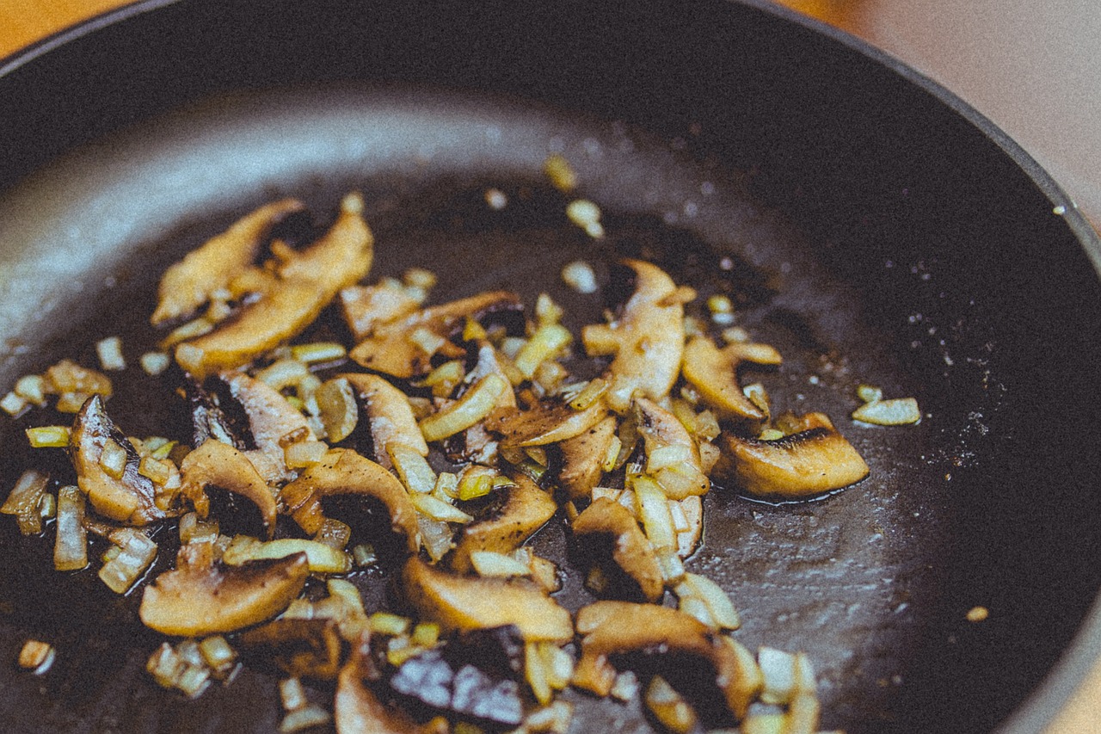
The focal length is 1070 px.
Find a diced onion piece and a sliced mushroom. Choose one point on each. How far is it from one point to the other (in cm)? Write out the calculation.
Diced onion piece: pixel (464, 409), depth ~ 20.3 cm
Sliced mushroom: pixel (287, 295), depth ~ 22.3 cm
Difference across the image ~ 4.5 cm
Depth difference = 22.3 - 20.3 = 2.0 cm
Straight-line distance = sqrt(difference across the image**2 + depth difference**2) = sqrt(4.5**2 + 2.0**2) = 4.9 cm
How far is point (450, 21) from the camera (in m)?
0.255
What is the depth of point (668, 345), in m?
0.215
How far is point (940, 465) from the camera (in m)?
0.205
